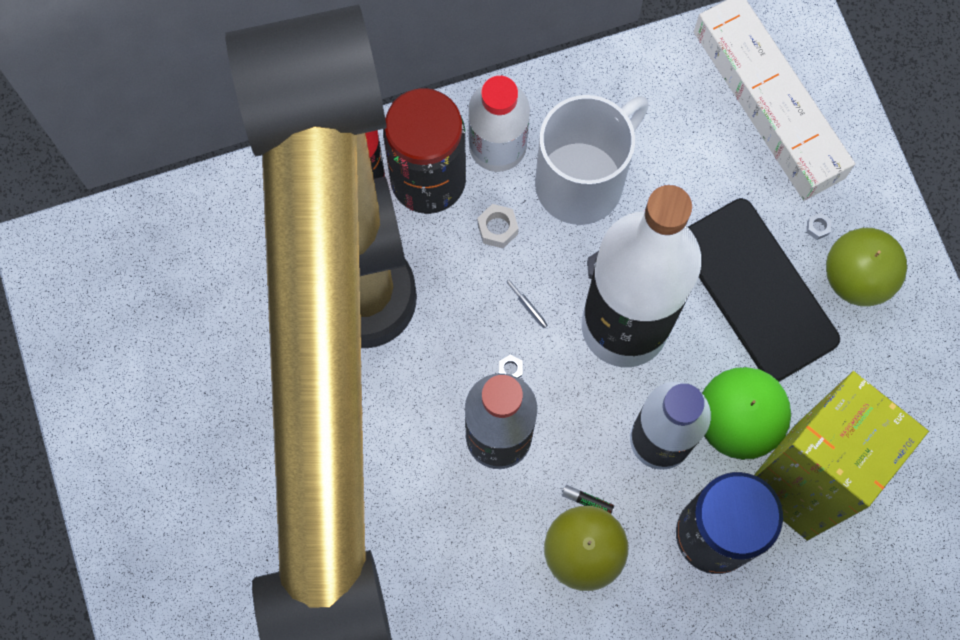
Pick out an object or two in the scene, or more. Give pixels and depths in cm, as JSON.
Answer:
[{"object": "bottle", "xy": [500, 420], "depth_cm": 109.3}]

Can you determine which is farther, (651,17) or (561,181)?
(651,17)

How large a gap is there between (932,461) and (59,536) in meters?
1.15

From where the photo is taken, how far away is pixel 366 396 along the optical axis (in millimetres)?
1243

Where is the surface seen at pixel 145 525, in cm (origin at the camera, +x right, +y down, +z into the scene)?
(-27.8, 17.1, 121.3)

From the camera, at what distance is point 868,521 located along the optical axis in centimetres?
121.6

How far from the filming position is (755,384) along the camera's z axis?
3.863 ft

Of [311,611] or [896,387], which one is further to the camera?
[896,387]

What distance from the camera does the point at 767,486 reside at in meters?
1.10

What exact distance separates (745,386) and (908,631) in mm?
243

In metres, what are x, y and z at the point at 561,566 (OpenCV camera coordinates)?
(0.064, 0.195, 1.154)

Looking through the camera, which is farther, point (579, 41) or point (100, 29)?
point (579, 41)

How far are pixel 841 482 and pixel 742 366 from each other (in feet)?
0.79

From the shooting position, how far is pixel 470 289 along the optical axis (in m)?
1.27

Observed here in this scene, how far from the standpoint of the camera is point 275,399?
0.85m

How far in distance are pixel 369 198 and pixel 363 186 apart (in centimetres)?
3.8

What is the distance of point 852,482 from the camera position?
102.3cm

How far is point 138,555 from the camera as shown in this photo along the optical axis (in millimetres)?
1207
